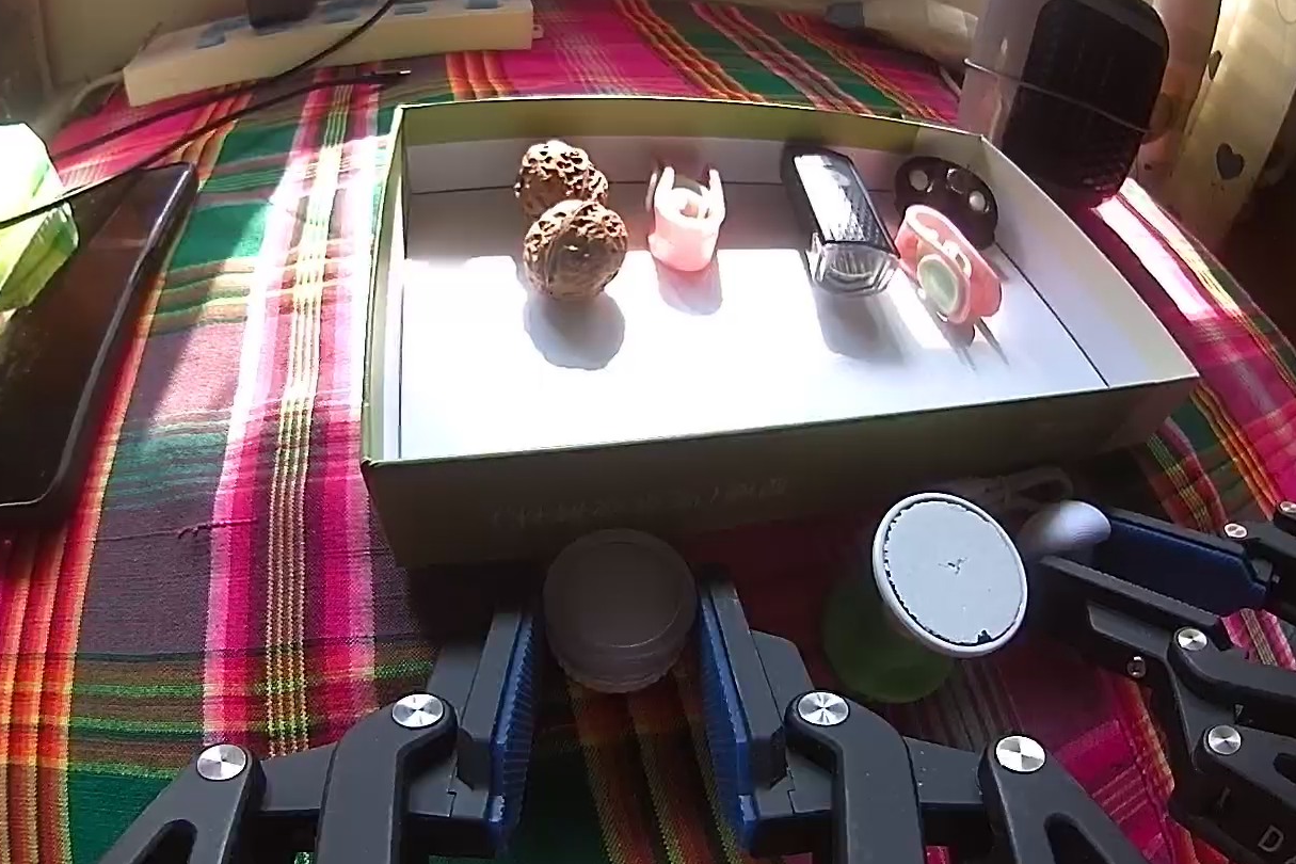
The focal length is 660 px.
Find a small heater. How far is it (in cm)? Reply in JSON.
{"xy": [1071, 77], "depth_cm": 23.0}
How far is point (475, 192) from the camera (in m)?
0.218
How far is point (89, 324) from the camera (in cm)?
15.4
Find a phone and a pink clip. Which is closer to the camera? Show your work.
Phone: pixel (52, 344), depth ≈ 14.9 cm
Pink clip: pixel (687, 216), depth ≈ 20.3 cm
Compare the depths: 14.9 < 20.3
Answer: phone
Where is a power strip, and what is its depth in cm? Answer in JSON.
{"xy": [457, 25], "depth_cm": 31.4}
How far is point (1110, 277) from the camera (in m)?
0.186
